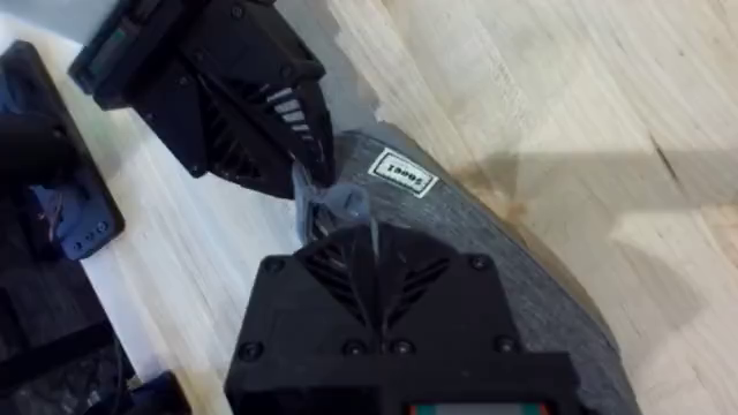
the small white label maximum length: 3.6 centimeters.
the small white label depth value: 24.2 centimeters.
